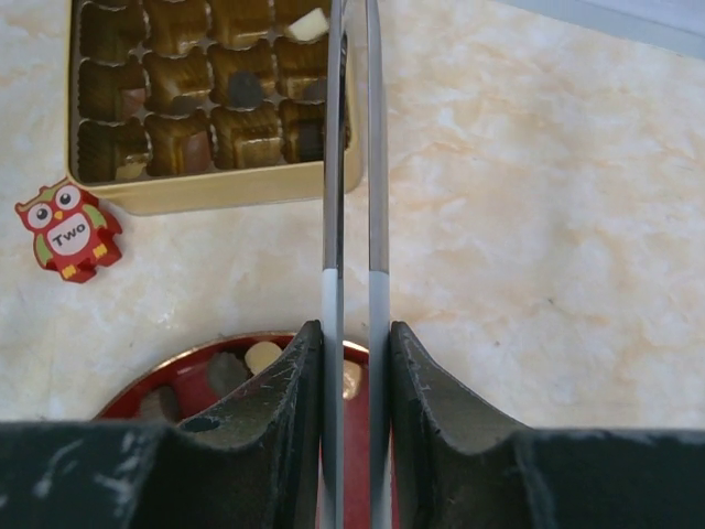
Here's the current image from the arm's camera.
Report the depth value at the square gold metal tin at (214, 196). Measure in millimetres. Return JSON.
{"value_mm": 321}
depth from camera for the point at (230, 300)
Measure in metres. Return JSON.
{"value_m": 0.334}
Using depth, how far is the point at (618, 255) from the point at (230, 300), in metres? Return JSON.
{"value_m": 0.267}
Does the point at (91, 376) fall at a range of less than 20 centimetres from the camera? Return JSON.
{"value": false}
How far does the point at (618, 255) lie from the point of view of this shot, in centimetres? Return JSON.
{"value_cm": 31.4}
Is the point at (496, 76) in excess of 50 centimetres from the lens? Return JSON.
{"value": false}
